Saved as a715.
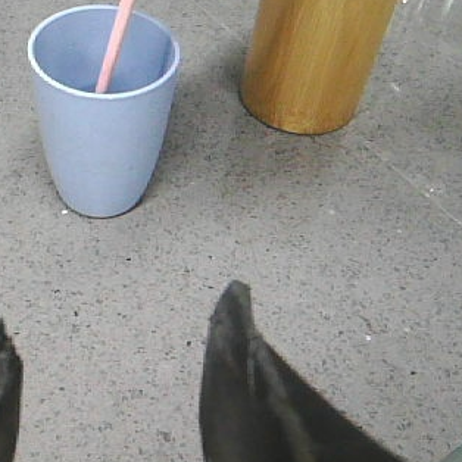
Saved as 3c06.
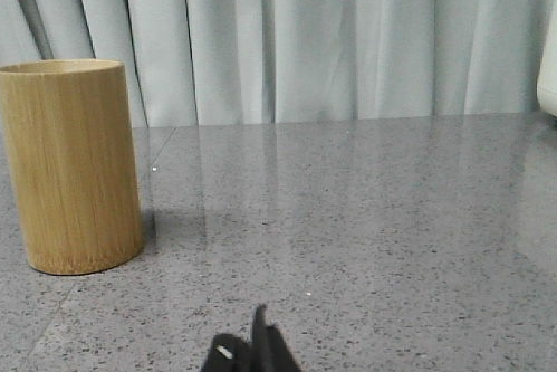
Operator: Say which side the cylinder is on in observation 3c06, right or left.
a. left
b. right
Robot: a.
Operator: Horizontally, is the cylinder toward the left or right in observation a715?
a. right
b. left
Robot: a.
